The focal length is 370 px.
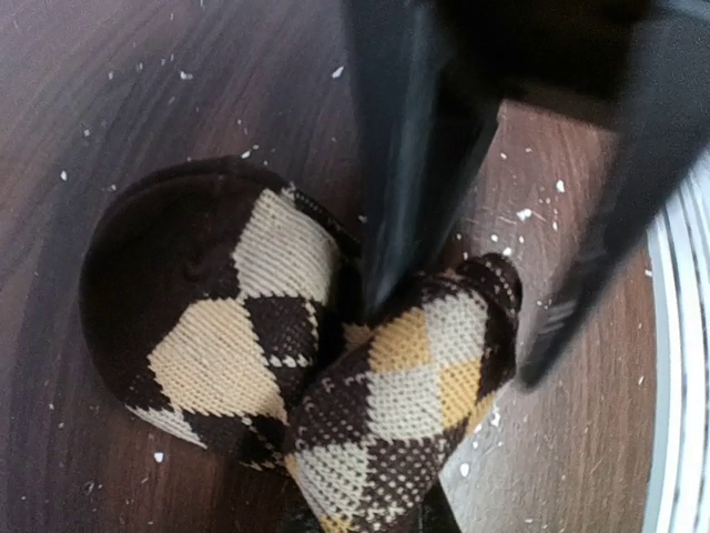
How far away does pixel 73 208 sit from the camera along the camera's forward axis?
0.106 metres

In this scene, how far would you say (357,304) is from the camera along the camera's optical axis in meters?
0.096

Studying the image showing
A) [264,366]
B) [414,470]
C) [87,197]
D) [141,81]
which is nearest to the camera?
[414,470]

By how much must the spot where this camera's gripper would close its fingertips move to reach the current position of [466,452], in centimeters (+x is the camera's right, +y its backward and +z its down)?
(3.2, -1.6, 0.5)

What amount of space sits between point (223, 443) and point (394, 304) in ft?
0.179

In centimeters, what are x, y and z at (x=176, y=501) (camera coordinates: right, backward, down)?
(-5.5, -8.7, 6.6)

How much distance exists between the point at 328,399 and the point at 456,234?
8.6cm

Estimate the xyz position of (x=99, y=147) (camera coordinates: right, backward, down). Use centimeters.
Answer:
(-10.5, -11.5, -5.1)

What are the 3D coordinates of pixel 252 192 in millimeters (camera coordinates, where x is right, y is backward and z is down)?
(-27, -86, -20)

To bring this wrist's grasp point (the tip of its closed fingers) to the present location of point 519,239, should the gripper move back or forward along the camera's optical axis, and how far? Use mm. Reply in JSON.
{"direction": "forward", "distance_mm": 48}

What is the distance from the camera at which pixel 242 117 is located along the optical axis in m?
0.132

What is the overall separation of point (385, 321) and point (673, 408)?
16.9 centimetres

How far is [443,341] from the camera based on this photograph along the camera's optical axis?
2.79 inches

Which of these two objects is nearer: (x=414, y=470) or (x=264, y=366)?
(x=414, y=470)

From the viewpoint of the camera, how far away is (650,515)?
0.114 m

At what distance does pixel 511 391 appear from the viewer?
12.0cm

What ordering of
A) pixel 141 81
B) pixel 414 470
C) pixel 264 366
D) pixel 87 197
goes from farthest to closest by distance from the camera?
pixel 141 81 → pixel 87 197 → pixel 264 366 → pixel 414 470

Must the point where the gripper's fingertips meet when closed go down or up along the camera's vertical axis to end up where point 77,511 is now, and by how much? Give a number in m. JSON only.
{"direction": "down", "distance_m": 0.021}

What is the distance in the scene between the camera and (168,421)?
79mm

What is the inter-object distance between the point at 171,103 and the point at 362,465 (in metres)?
0.147

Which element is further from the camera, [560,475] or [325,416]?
[560,475]

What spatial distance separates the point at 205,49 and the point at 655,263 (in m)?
0.252

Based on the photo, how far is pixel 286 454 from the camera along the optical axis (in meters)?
0.068

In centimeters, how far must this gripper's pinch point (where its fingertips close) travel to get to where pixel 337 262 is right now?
5.6

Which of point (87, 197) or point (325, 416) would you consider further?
point (87, 197)

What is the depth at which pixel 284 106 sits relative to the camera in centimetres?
13.8

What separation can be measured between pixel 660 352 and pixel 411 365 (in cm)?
15.7
